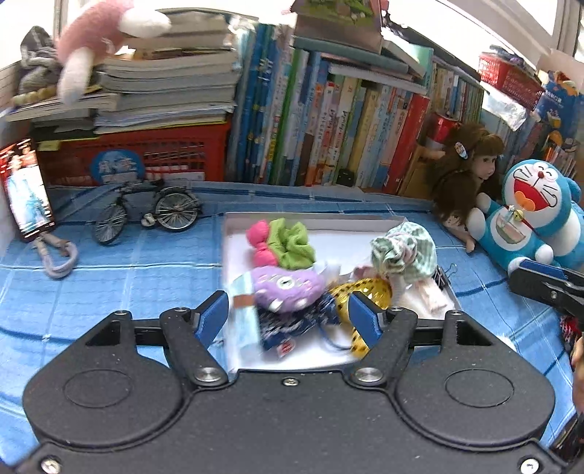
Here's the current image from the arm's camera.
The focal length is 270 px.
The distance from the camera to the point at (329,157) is 517 mm.
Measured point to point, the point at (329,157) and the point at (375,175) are 121 mm apart.
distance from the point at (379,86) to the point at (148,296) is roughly 498 mm
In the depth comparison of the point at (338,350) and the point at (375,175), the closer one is the point at (338,350).
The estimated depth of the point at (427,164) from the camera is 503 mm.
